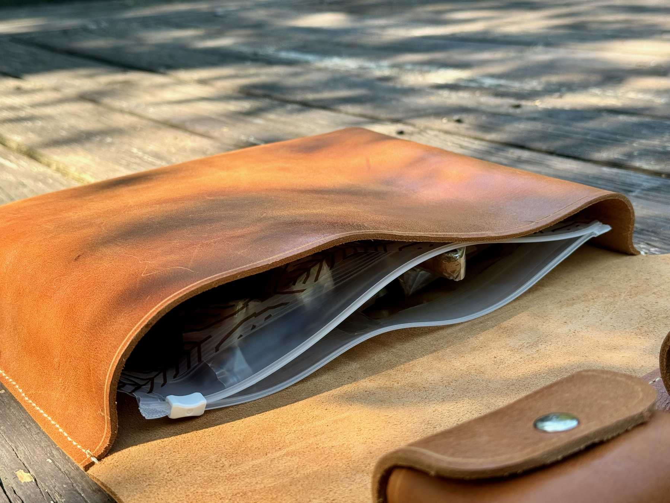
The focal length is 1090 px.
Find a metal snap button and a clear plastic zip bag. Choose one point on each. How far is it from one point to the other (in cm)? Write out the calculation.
Metal snap button: at (556, 422), depth ~ 35.7 cm
Clear plastic zip bag: at (329, 311), depth ~ 50.4 cm
Gap across the image ~ 8.0 cm
Depth gap = 50.4 - 35.7 = 14.7 cm
Total distance = sqrt(gap across the image**2 + depth gap**2) = sqrt(8.0**2 + 14.7**2) = 16.7 cm
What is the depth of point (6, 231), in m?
0.522
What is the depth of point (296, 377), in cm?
48.7
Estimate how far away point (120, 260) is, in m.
0.467
